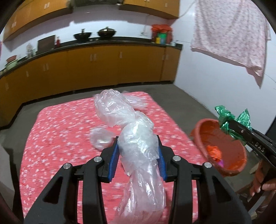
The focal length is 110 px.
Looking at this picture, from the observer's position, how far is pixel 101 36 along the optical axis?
1.295 m

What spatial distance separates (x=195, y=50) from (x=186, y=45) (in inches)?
10.06

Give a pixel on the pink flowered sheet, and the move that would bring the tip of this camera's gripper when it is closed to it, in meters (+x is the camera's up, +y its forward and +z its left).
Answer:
(60, 129), offset (-0.024, 0.154, 0.259)

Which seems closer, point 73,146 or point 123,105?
point 123,105

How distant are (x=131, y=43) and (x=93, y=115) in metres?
1.422

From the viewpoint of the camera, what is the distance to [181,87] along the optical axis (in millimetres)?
1930

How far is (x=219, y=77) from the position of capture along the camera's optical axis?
1.111 meters

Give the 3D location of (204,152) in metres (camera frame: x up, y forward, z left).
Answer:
(-0.119, 0.251, -0.197)

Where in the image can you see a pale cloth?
(232, 34)

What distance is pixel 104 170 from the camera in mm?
68

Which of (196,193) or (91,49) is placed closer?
(196,193)

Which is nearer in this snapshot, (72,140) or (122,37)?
(72,140)

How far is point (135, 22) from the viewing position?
60.95 inches

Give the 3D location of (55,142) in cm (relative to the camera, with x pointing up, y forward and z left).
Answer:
(-9.3, 23.9, 25.0)

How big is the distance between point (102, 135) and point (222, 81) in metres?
1.581

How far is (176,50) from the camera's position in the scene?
1636 millimetres

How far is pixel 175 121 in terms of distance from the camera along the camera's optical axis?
45.50 inches

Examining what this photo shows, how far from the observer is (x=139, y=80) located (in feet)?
5.854

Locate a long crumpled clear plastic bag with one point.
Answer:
[136,137]

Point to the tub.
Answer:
(229, 148)

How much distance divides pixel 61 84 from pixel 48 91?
27.5 centimetres

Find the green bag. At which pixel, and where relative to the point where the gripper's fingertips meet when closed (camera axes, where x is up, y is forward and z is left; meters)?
[227, 118], offset (0.022, 0.021, -0.175)
